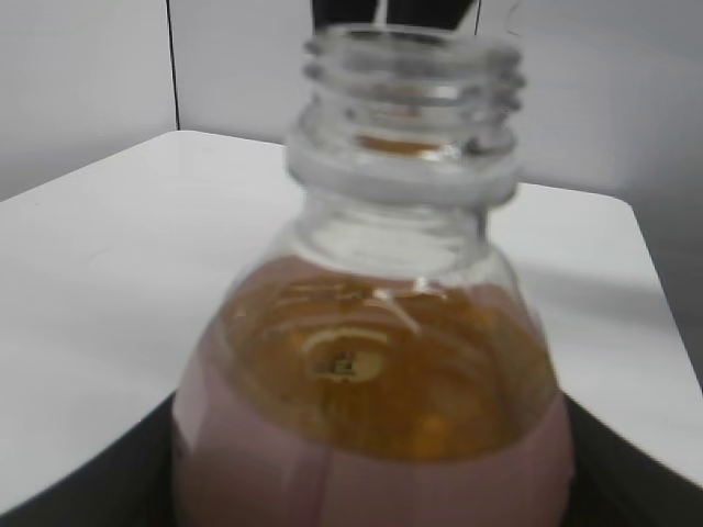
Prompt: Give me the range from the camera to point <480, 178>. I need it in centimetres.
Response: 61.9

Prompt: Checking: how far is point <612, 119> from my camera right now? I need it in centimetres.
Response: 59.3

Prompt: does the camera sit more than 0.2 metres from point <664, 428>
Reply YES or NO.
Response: YES

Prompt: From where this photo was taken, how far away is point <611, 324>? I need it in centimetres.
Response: 38.4

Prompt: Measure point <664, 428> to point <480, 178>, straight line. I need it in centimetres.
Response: 36.8

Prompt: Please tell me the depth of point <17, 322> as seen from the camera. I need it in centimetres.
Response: 34.6

